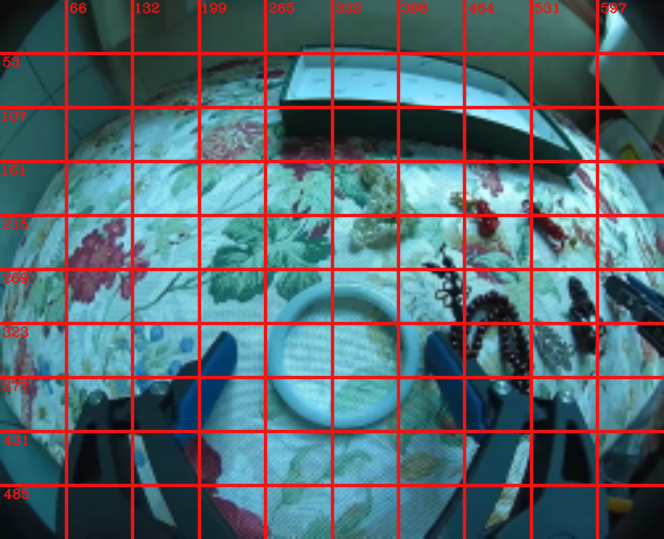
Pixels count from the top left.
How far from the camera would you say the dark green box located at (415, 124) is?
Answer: 174 millimetres
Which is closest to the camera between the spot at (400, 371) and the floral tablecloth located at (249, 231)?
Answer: the spot at (400, 371)
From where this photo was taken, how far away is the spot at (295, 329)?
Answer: 121 millimetres
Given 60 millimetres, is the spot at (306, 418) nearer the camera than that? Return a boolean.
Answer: false
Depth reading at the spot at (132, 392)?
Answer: 99 millimetres
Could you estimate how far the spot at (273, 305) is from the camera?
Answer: 126 millimetres
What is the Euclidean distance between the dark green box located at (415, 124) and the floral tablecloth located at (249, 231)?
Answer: 152 millimetres
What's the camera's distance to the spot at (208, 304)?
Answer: 125 millimetres
